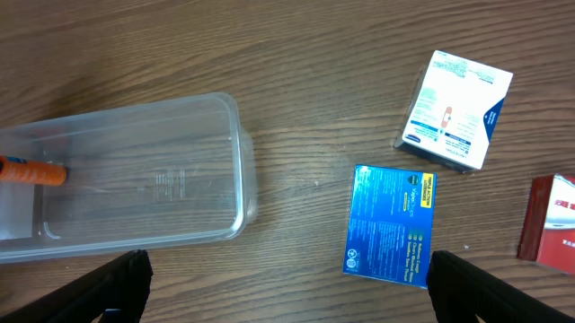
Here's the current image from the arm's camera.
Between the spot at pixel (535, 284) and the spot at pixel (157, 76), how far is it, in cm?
49.7 centimeters

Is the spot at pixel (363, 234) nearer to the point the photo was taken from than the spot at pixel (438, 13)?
yes

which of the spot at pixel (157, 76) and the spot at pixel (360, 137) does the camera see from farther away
the spot at pixel (157, 76)

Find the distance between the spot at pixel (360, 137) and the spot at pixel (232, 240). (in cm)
19.2 centimeters

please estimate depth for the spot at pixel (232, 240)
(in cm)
34.1 centimeters

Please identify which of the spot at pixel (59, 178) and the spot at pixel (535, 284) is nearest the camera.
the spot at pixel (535, 284)

